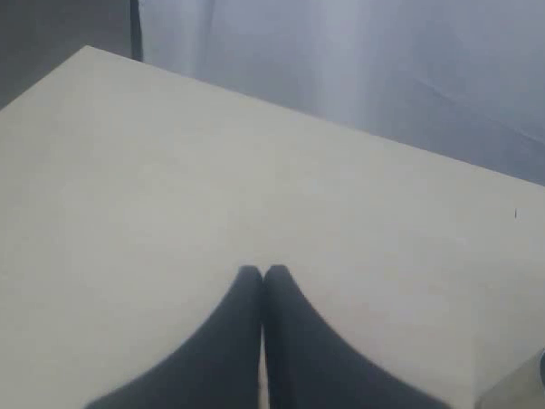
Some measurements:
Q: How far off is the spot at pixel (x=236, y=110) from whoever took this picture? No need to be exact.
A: about 62 cm
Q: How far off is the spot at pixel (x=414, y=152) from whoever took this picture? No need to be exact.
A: about 63 cm
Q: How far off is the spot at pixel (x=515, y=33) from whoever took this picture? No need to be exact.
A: about 70 cm
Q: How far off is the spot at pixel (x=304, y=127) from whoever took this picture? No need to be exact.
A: about 62 cm
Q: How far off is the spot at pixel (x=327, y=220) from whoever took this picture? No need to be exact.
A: about 49 cm
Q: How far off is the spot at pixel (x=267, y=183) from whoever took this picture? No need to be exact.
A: about 52 cm
